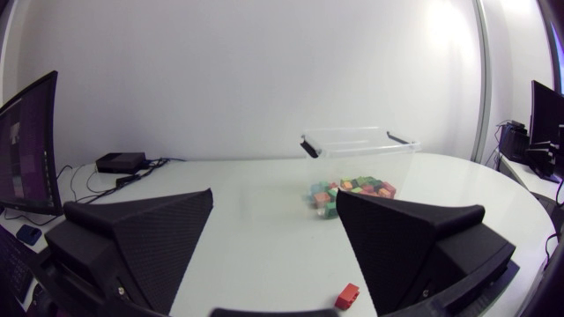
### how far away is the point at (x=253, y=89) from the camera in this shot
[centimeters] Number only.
73.5

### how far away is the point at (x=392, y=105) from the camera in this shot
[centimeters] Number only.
78.1

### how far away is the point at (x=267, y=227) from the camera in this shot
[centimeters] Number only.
41.7

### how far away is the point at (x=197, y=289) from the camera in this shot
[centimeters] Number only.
24.8

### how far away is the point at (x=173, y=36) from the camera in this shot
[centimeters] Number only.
64.4

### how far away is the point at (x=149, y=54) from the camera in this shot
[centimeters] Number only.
65.5

